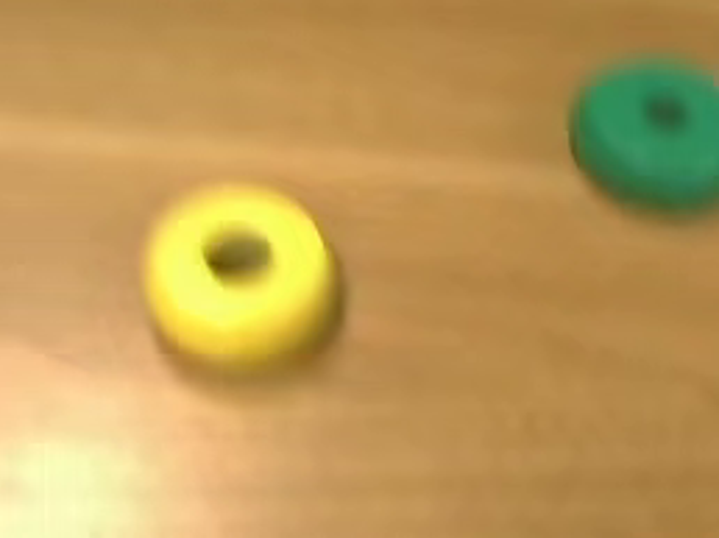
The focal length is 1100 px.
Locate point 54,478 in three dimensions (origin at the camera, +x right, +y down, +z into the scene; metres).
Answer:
(-0.069, 0.047, 0.264)

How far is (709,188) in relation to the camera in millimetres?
321

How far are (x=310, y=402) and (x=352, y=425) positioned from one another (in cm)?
1.2

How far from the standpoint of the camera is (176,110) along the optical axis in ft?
1.134

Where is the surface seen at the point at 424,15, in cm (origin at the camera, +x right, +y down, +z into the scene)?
(2.4, -9.2, 38.6)

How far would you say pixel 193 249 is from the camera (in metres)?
0.284

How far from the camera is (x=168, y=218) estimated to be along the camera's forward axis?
31.7 centimetres

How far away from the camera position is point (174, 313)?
276mm

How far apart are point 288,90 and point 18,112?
83 millimetres

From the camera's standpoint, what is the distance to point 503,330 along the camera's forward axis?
299 millimetres

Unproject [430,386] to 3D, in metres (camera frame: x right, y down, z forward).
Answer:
(0.019, 0.029, 0.286)

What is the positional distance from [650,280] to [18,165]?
0.613 feet

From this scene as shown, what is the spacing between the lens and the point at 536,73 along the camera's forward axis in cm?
36.9

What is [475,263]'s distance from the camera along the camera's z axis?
313 mm

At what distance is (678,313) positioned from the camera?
0.306 metres

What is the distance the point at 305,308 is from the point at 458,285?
5.1 cm

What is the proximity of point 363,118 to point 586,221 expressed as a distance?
79 mm

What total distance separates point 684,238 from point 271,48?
15.0 centimetres
